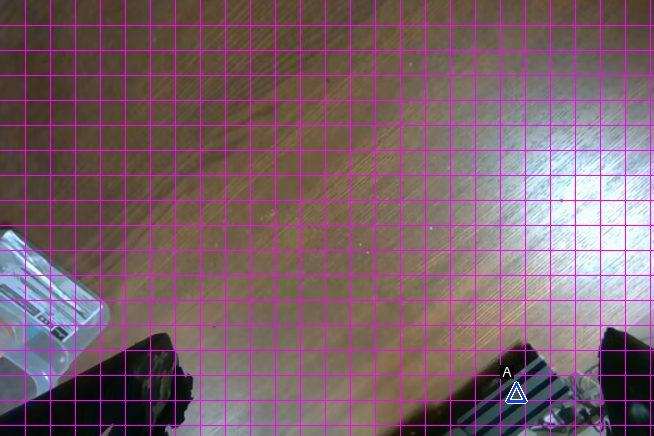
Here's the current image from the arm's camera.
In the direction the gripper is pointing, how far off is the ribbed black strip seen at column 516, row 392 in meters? About 0.210m.
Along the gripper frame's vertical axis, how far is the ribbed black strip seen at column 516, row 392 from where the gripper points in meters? 0.252m down.
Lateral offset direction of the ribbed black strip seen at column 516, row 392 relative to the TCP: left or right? Right.
